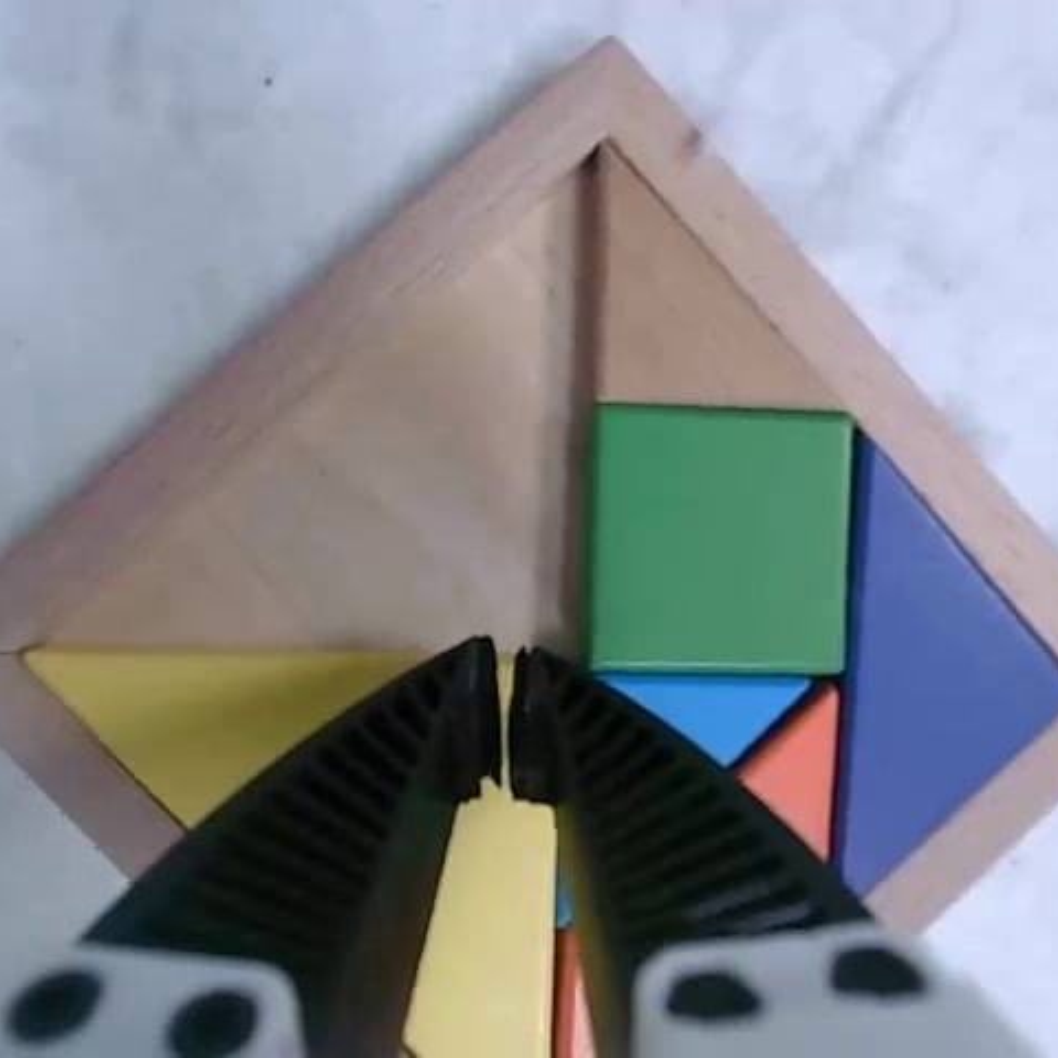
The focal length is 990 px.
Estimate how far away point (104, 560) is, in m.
0.130
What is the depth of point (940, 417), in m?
0.137
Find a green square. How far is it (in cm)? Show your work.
Pixel: (721, 508)
Endpoints: (714, 668), (724, 410)
Apparent span = √((724 − 714)² + (668 − 410)²) = 258 px
Real span ≈ 3.4 cm
Depth = focal length × real span / apparent span = 990 × 3.4 / 258 = 13.0 cm
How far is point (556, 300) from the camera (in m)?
0.135
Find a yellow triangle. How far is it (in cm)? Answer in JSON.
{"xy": [197, 721], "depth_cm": 13.1}
